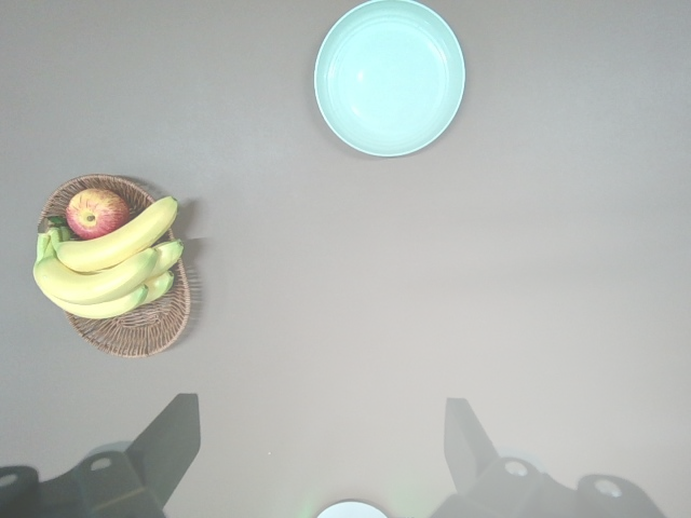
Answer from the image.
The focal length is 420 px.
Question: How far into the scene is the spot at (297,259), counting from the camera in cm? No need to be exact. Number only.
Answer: 63

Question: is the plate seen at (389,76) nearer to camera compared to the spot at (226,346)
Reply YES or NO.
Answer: YES

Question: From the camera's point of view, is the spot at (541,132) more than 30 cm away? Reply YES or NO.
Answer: YES

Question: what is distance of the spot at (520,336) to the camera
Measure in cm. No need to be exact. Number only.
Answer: 64

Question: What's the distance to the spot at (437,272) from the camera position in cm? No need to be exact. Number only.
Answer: 63

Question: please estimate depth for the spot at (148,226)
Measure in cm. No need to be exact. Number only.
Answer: 56

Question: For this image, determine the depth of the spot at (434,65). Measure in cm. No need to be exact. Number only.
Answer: 56

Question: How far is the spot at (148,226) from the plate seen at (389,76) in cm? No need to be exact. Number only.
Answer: 38

